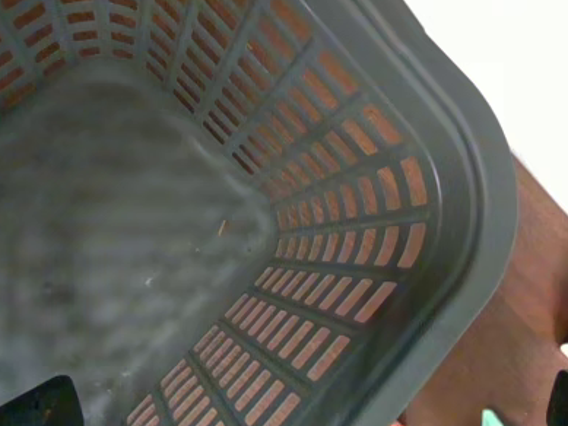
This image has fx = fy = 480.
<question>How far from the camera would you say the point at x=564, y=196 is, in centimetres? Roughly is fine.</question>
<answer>Roughly 57 cm.</answer>
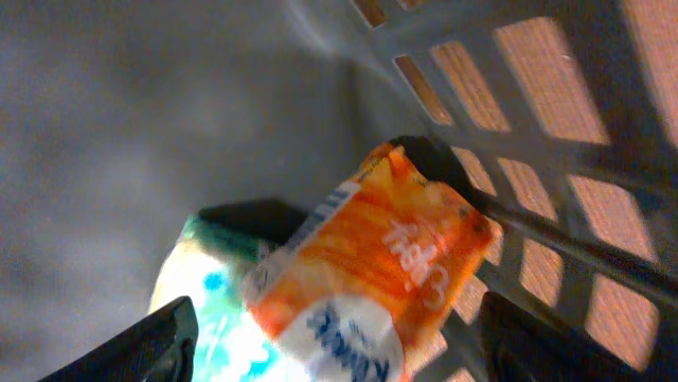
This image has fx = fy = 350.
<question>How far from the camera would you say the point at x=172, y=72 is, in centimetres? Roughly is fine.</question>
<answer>Roughly 12 cm.</answer>
